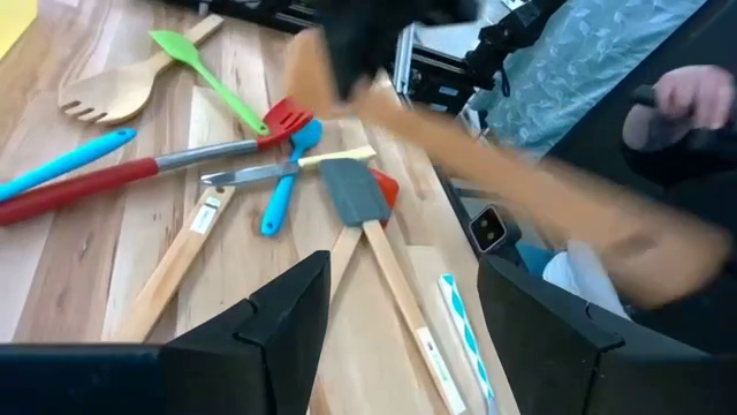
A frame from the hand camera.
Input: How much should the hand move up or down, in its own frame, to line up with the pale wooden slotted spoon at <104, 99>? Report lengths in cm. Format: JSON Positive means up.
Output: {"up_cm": 3.4}
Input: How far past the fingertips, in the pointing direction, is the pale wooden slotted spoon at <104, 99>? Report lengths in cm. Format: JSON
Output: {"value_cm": 28.5}
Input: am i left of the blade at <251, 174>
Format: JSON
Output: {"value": false}
